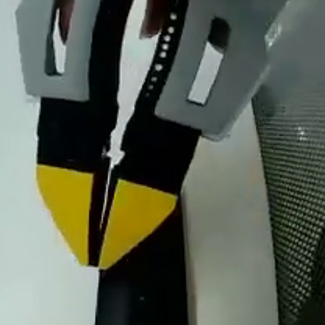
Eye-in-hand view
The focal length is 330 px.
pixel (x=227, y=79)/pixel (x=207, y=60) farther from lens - Pixel (x=207, y=60).
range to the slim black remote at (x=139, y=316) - 11.9 cm.
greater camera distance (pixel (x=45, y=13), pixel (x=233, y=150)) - Pixel (x=233, y=150).
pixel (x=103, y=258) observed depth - 12.5 cm.
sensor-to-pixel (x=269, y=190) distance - 21.2 cm.
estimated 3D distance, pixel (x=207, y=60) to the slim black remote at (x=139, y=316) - 25.1 cm.
